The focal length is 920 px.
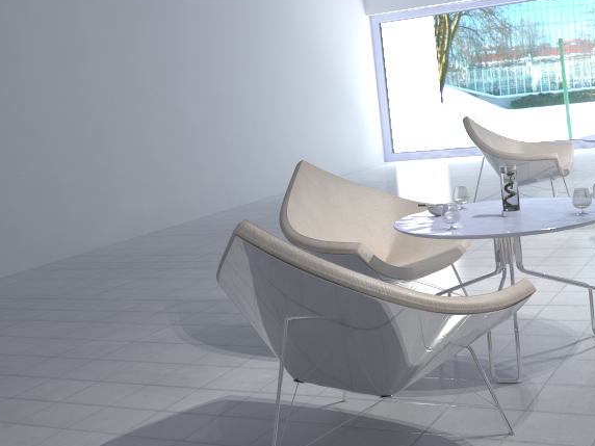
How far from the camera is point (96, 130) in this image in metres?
7.58

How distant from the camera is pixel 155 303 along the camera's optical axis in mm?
5183

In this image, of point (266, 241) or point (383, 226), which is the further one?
point (383, 226)

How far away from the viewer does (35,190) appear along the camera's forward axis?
22.9 feet

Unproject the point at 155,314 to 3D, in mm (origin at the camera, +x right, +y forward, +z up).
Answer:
(-750, 4896, -482)

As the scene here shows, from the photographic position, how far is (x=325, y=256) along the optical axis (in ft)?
12.1

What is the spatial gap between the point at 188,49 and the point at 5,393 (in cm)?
550

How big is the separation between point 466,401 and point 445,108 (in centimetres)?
1113

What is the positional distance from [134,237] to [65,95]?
4.59 feet

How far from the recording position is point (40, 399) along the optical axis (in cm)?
363

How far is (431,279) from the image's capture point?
4.98 metres

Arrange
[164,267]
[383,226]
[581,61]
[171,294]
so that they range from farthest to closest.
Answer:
[581,61] > [164,267] > [171,294] > [383,226]

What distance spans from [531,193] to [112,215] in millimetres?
3545

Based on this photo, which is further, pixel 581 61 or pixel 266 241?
pixel 581 61

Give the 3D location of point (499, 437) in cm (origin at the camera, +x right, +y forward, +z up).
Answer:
(60, 275, -63)

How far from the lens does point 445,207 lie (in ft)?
10.6

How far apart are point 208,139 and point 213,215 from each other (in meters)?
0.76

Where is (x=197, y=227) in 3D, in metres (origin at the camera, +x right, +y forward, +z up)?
(-0.89, 8.18, -0.04)

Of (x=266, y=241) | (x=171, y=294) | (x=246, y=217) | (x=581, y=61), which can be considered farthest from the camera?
(x=581, y=61)

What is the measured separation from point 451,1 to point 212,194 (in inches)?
182

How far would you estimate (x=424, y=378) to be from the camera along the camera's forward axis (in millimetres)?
3350

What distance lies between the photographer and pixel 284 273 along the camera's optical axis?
2.39 m
